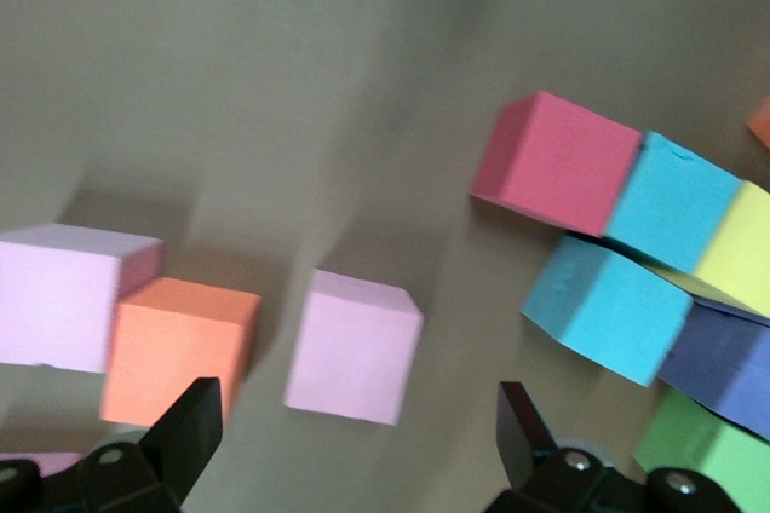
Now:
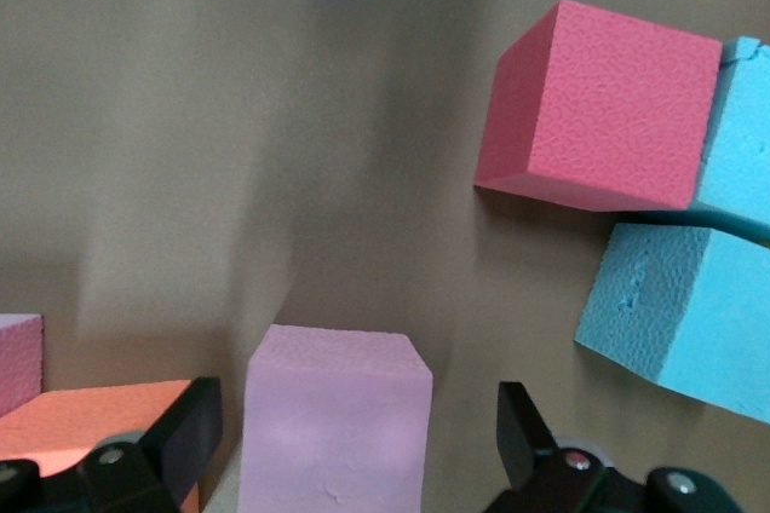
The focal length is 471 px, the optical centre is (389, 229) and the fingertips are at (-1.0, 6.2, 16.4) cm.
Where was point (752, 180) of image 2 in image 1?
[642, 225]
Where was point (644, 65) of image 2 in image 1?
[587, 141]
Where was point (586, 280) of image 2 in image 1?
[535, 269]
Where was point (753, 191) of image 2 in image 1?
[642, 232]
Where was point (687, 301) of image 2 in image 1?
[589, 295]
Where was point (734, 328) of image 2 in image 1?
[616, 315]
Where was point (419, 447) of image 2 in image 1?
[408, 355]
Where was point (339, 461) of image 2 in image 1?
[355, 357]
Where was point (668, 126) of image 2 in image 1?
[596, 182]
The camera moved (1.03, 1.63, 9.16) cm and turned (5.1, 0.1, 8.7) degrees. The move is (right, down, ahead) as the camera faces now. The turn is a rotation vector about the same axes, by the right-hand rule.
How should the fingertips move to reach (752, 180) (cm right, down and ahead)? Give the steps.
Same point in image 1: (642, 225)
Lens distortion: small
Without the rotation = (642, 225) rotated by (-5.1, -0.1, -8.7) degrees = (641, 229)
Shift in x = 641 − 752 = -111 px
Pixels from centre = 641 − 389 = 252 px
Depth = (focal length × move right − pixels from centre × move ahead) / shift = (471 × 1.03 − 252 × 9.16) / (-111) = (485.13 − 2308.32) / (-111) = -1823.19 / (-111) = 16.4 cm
Right of the camera ≈ 12.8 cm
Down from the camera ≈ -1.7 cm
Offset = (right, down, depth) − fingertips = (12.8, -1.7, 16.4) − (-1.0, 6.2, 16.4) = (13.8, -7.9, 0.0) cm
Between the fingers? no
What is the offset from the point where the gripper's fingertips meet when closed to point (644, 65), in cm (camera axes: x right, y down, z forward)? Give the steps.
Same point in image 1: (587, 141)
Lens distortion: small
Without the rotation = (587, 141) rotated by (-5.1, -0.1, -8.7) degrees = (571, 155)
Shift in y = 155 − 65 = 90 px
Pixels from centre = 155 − 229 = -74 px
Depth = (focal length × move down − pixels from centre × move ahead) / shift = (471 × 1.63 − (-74) × 9.16) / 90 = (767.73 − (-677.84)) / 90 = 1445.57 / 90 = 16.1 cm
Right of the camera = (x − centre x) × depth / focal length = (644 − 389) × 16.1 / 471 = 8.7 cm
Down from the camera = (y − centre y) × depth / focal length = (65 − 229) × 16.1 / 471 = -5.6 cm
Offset = (right, down, depth) − fingertips = (8.7, -5.6, 16.1) − (-1.0, 6.2, 16.4) = (9.7, -11.8, -0.3) cm
Between the fingers? no
